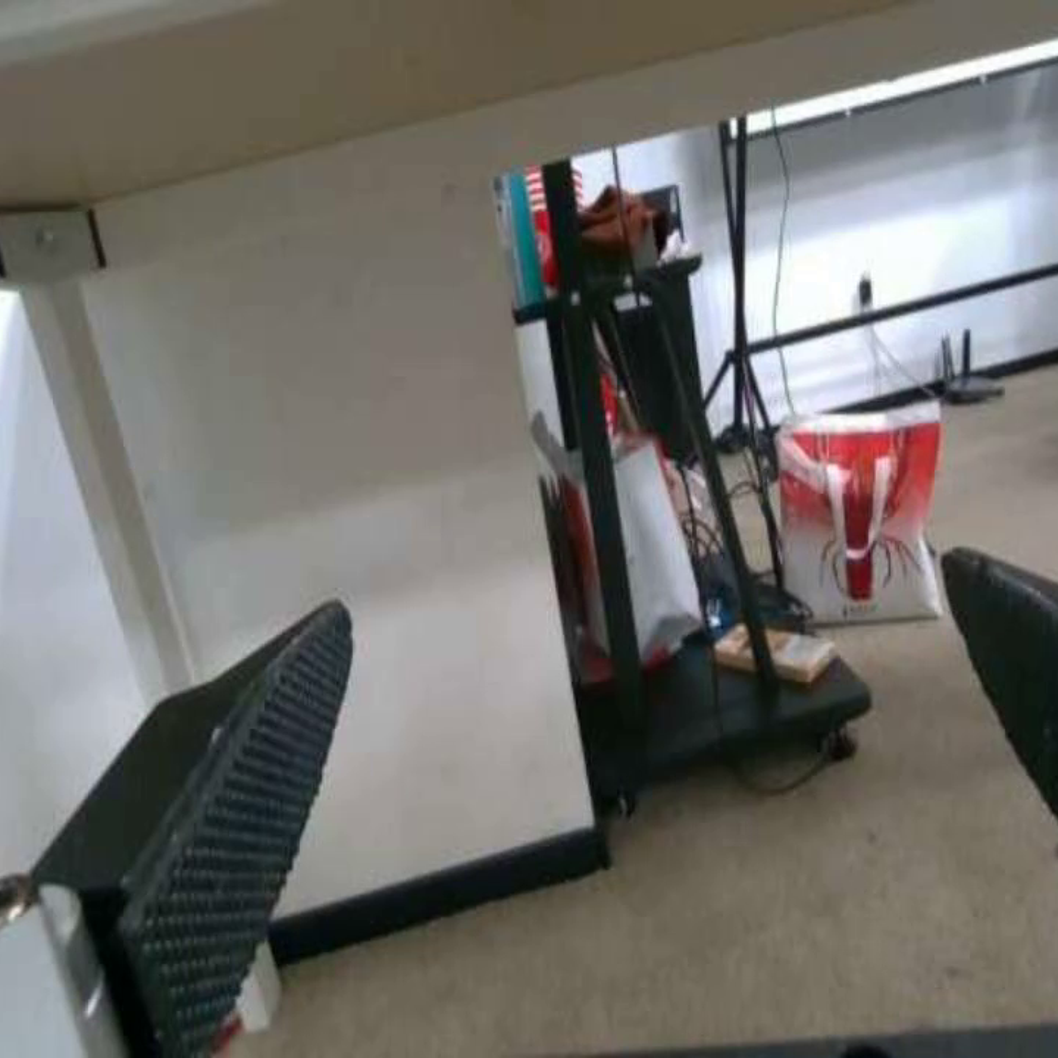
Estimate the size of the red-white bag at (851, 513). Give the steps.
Actual span ≈ 26.6 cm
Endpoints: (781, 517), (928, 509)
Apparent span = √((928 − 781)² + (517 − 509)²) = 147 px
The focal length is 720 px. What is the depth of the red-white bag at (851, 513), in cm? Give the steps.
Depth = focal length × actual span / apparent span = 720 × 26.6 / 147 = 130.3 cm
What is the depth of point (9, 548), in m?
0.815
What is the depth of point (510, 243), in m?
0.980
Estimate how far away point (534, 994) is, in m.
0.822
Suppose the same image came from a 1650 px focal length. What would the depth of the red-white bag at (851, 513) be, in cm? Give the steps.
Depth = focal length × actual span / apparent span = 1650 × 26.6 / 147 = 298.6 cm
